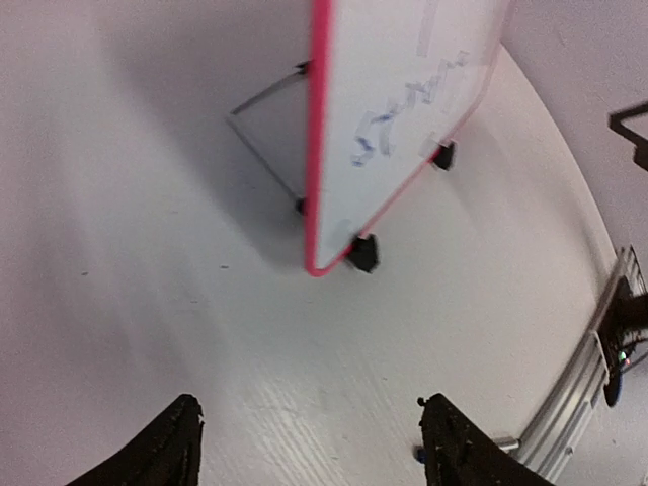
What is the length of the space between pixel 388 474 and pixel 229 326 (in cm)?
17.2

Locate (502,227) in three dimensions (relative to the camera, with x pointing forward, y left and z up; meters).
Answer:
(0.360, -0.217, 0.011)

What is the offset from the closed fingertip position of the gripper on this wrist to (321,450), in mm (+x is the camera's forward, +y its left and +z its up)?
(119, -4, -100)

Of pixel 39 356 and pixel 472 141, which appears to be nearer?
pixel 39 356

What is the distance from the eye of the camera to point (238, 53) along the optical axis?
0.290 meters

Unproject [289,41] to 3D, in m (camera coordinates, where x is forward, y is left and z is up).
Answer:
(0.320, 0.027, 0.204)

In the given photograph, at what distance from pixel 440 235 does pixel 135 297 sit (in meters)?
0.265

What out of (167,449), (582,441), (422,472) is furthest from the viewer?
(582,441)

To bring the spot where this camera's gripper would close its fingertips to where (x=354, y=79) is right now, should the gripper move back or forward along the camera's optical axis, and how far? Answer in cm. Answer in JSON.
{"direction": "forward", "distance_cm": 2.9}

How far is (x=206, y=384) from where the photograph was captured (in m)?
0.200

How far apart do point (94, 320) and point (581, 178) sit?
2.482ft

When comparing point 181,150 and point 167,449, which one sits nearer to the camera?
point 167,449

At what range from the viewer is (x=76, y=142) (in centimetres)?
20.9

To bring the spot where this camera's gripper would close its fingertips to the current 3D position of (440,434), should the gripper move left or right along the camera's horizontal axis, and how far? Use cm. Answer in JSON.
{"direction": "right", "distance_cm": 3.4}

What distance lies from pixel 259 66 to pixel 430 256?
237mm

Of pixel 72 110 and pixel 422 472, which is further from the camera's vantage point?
pixel 422 472

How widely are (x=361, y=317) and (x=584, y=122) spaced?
2.042ft

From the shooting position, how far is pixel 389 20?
0.385 feet

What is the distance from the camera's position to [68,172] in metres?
0.201

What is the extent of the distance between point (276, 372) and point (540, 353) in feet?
1.025

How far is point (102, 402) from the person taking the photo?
170 mm

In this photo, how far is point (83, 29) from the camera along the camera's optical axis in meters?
0.234

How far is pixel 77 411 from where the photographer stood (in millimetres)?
161

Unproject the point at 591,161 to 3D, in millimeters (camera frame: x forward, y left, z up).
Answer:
(522, -550, 149)

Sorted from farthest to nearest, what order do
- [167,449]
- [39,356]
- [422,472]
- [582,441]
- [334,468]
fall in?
[582,441] → [422,472] → [334,468] → [39,356] → [167,449]

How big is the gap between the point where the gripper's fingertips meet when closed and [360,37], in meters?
0.125

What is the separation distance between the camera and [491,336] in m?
0.304
